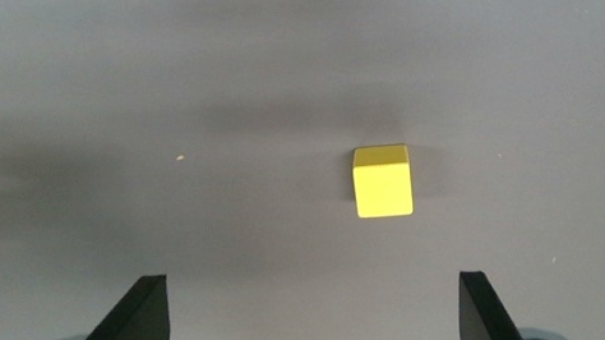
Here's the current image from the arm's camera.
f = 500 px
### Relative to the gripper, how far over to the left or right is the block located at (382, 182), in meters? If it isn't there, say n/a.
0.045 m right

